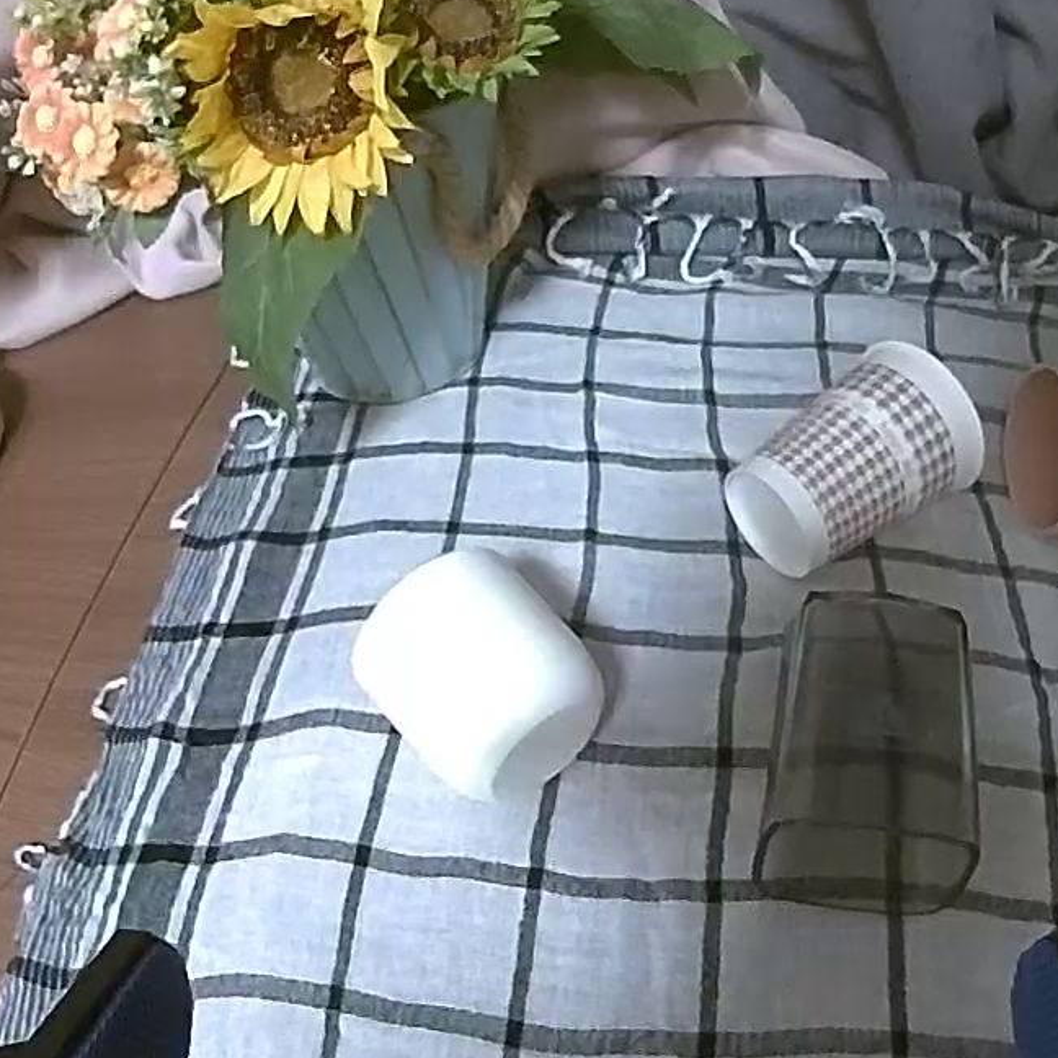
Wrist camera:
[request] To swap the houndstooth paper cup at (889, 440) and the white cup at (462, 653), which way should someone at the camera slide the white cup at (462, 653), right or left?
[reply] right
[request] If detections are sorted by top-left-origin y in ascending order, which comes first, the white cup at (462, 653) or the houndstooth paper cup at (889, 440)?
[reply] the houndstooth paper cup
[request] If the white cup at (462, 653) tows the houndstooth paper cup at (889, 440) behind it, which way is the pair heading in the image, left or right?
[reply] left
